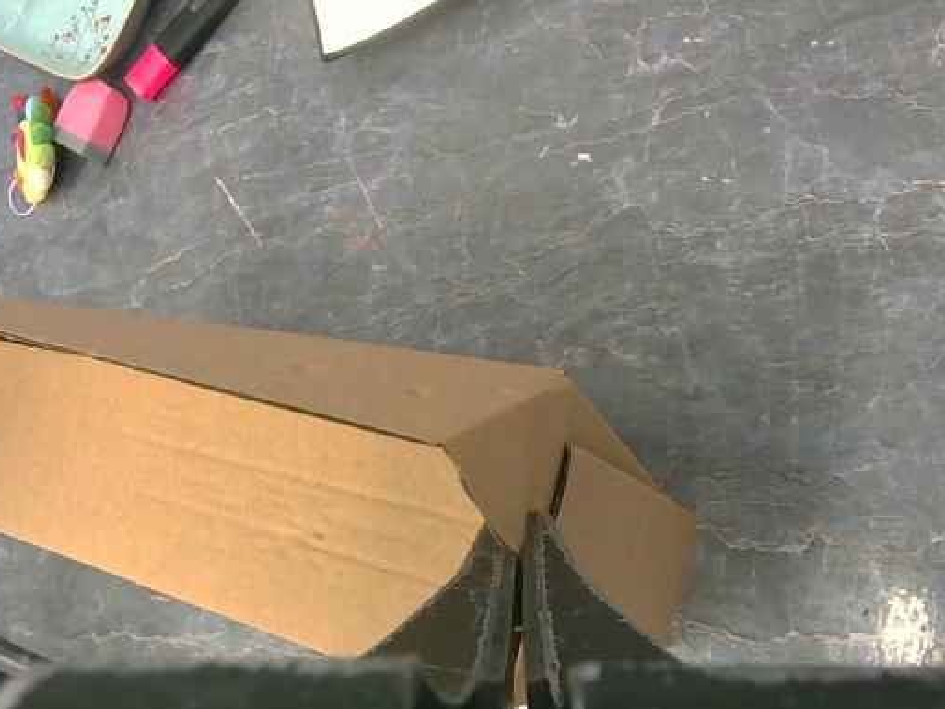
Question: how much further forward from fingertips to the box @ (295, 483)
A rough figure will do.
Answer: 1 in

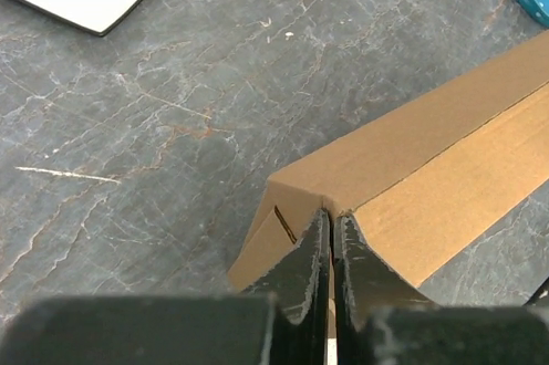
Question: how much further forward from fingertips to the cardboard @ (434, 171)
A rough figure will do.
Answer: 2 in

